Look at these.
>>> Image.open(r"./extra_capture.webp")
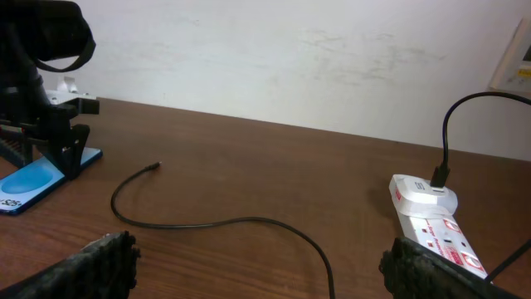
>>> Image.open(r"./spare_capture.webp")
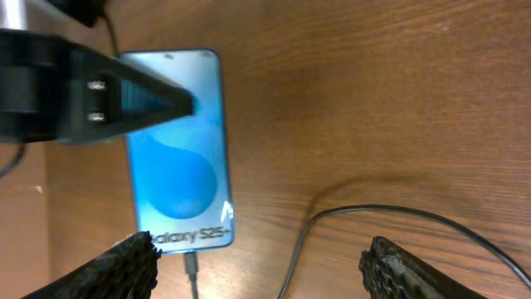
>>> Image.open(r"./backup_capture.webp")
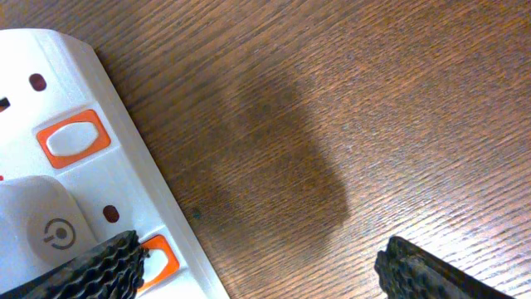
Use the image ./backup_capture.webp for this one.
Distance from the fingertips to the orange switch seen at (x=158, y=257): 4.0 cm.
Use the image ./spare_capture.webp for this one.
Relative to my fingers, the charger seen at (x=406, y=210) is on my right.
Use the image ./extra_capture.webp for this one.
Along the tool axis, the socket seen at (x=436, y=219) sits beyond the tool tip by 19.9 cm.
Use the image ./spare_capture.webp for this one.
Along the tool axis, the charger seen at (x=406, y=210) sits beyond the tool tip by 9.9 cm.
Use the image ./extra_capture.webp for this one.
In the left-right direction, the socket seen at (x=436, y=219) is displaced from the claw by 21.7 cm to the right.
